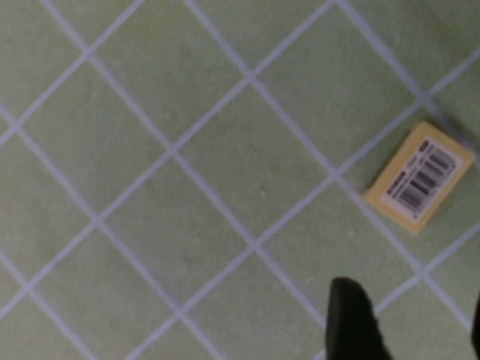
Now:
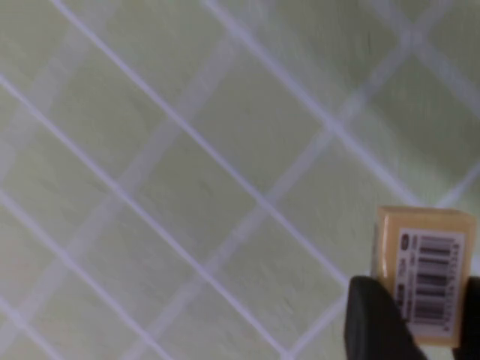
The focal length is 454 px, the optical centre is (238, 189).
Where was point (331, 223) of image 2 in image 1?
[317, 106]
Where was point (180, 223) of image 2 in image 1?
[150, 99]
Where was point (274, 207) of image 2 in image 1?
[255, 85]
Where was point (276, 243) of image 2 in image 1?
[255, 127]
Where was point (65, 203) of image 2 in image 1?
[20, 68]
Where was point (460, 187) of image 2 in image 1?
[457, 71]
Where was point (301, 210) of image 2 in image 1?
[285, 90]
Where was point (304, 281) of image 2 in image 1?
[281, 170]
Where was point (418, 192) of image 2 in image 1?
[412, 75]
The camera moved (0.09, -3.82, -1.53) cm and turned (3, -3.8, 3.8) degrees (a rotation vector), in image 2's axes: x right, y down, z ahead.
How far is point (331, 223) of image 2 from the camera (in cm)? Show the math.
Match in image 1: (317, 106)
Lens distortion: small
Without the rotation = (317, 106) rotated by (-3, 3.8, -3.8) degrees = (343, 123)
Shift in y = 123 - 223 = -100 px
Pixels from centre = 123 - 189 = -66 px
Depth = (focal length * move down - pixels from centre * move ahead) / shift = (454 * (-3.82) - (-66) * (-1.53)) / (-100) = (-1734.28 - 100.98) / (-100) = -1835.26 / (-100) = 18.4 cm
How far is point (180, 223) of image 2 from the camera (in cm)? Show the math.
Match in image 1: (150, 99)
Lens distortion: small
Without the rotation = (150, 99) rotated by (-3, 3.8, -3.8) degrees = (177, 129)
Shift in y = 129 - 223 = -94 px
Pixels from centre = 129 - 189 = -60 px
Depth = (focal length * move down - pixels from centre * move ahead) / shift = (454 * (-3.82) - (-60) * (-1.53)) / (-94) = (-1734.28 - 91.8) / (-94) = -1826.08 / (-94) = 19.4 cm
